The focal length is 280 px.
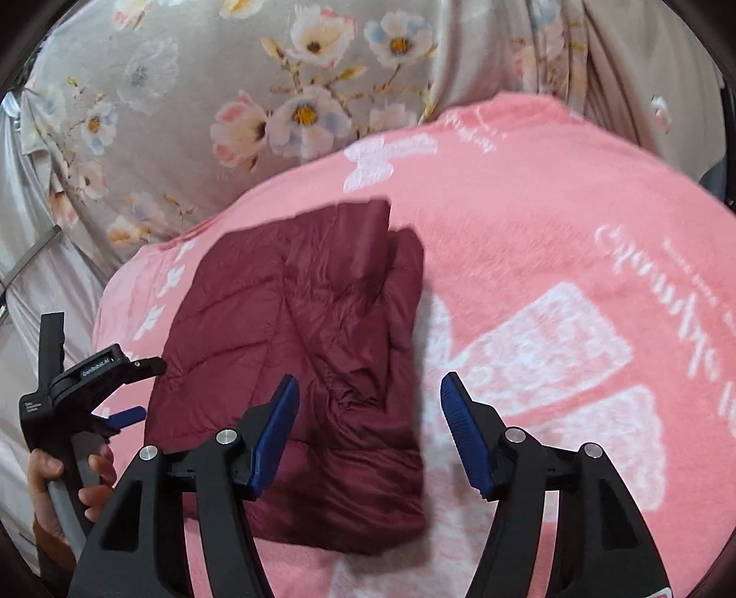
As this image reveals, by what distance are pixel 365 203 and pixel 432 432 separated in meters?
0.164

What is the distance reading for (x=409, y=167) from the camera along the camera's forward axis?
47.9cm

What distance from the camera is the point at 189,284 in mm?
564

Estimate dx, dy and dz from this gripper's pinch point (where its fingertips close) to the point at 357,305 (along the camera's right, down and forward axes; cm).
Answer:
(-0.8, -3.8, 3.2)

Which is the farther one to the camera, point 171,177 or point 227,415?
point 171,177

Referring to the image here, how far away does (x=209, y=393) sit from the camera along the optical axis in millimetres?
164

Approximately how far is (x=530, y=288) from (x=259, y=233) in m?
0.246

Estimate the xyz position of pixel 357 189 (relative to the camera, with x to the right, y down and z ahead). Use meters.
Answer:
(-0.023, -0.224, 0.502)

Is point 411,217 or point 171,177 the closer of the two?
point 411,217

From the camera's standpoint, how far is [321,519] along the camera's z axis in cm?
10.8

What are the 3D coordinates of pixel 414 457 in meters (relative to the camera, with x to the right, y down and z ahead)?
(0.022, 0.074, 0.128)

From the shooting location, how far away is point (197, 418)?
0.514ft

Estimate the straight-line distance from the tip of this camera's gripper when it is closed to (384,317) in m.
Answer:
0.050

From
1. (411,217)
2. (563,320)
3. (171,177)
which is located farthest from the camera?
(171,177)

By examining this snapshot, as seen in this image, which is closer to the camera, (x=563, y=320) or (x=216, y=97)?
(x=563, y=320)

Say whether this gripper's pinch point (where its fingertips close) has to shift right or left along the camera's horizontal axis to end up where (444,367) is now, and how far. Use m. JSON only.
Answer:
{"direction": "right", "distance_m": 0.053}

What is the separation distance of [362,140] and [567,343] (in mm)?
708

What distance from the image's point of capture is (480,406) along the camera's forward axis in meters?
0.088

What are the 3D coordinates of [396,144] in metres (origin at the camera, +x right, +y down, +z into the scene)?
(0.064, -0.397, 0.604)

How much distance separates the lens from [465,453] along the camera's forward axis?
8.0cm

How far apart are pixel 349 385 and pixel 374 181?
1.473ft

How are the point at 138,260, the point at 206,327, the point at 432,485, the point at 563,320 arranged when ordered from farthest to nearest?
1. the point at 138,260
2. the point at 206,327
3. the point at 563,320
4. the point at 432,485

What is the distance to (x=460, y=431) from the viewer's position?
0.088 meters

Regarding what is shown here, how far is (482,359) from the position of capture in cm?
19.0

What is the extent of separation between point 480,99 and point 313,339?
0.769 meters

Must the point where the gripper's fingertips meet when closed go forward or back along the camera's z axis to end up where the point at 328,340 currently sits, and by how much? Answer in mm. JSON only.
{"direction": "forward", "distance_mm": 24}

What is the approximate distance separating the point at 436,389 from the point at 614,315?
0.154m
